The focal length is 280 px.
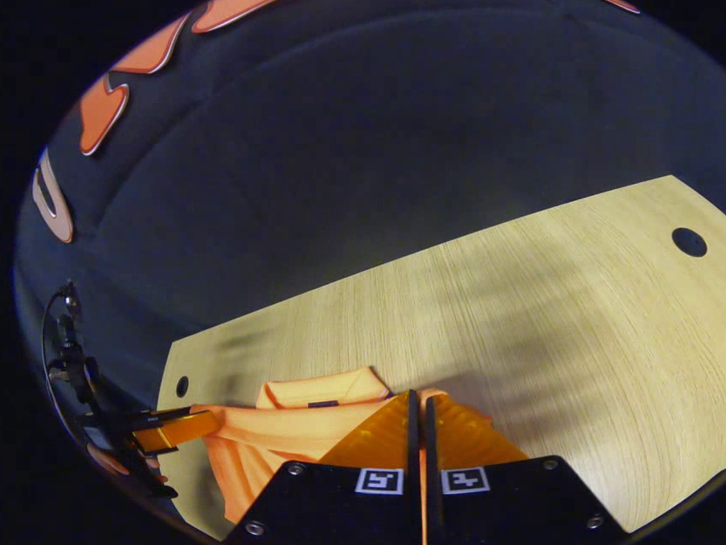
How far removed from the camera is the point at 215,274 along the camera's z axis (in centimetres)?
34.8

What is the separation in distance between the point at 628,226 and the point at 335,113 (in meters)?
0.34

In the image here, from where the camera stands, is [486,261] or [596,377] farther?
[486,261]

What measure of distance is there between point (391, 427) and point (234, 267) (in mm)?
312

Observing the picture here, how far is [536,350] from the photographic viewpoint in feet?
0.59

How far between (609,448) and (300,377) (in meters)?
0.31

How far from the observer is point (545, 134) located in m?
0.19

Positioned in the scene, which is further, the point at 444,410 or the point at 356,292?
the point at 356,292

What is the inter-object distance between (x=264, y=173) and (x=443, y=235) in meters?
0.21

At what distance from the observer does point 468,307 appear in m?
0.25

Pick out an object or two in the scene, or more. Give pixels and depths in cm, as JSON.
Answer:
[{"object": "shirt", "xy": [275, 444], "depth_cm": 20.8}]

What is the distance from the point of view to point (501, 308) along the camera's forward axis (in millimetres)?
227

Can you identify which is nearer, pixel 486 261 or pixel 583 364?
pixel 583 364

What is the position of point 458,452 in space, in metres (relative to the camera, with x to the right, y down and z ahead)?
(0.032, 0.077, 0.077)

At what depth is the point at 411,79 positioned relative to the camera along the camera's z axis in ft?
0.53

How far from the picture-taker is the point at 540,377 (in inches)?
6.41

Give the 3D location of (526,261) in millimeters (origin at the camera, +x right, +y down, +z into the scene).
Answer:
(169, -15, 249)

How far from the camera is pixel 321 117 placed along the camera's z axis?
189 millimetres
